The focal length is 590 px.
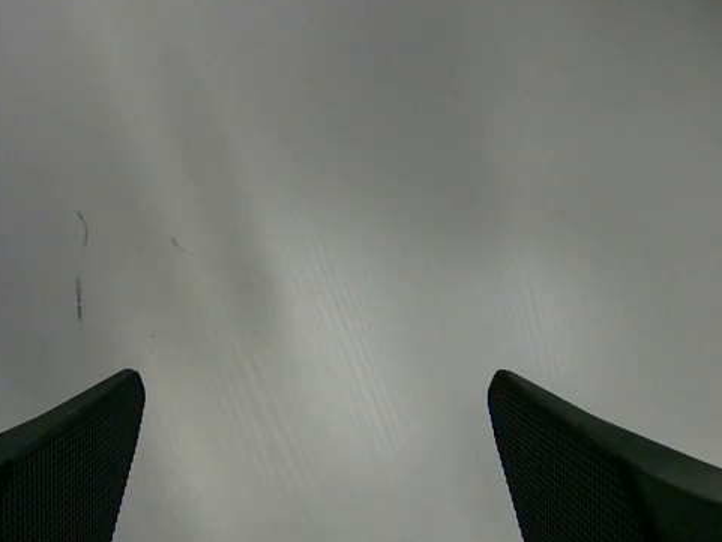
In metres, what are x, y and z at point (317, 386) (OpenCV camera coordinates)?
(-0.027, 0.073, 0.366)

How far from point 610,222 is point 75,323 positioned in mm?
345

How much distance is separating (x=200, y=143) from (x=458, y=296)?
18.5 cm

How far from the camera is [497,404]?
146 mm

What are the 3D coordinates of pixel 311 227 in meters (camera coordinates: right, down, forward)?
(-0.030, -0.026, 0.360)

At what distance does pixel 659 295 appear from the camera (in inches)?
16.34

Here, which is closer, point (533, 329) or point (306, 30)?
point (306, 30)

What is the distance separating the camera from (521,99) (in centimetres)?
38.6

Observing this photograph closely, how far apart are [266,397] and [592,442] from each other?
11.18 inches

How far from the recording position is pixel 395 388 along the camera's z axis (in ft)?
1.237

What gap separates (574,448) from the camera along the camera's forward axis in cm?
10.1

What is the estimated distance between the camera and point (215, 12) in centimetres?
34.3

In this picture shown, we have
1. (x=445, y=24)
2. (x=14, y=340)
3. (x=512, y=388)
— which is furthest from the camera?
(x=445, y=24)

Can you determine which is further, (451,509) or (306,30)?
(451,509)

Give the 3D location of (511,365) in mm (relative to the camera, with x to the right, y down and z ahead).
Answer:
(99, 63, 394)

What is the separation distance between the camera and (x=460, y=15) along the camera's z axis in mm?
375

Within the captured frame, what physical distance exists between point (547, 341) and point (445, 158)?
13.9cm

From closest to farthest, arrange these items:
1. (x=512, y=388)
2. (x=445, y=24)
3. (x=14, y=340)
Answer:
(x=512, y=388) < (x=14, y=340) < (x=445, y=24)

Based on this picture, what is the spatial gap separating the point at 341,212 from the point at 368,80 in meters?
0.081

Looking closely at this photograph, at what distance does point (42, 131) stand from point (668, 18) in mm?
398

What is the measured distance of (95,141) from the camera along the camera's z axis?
0.331 m

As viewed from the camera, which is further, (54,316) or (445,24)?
(445,24)

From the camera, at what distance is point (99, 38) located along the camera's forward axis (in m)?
0.329
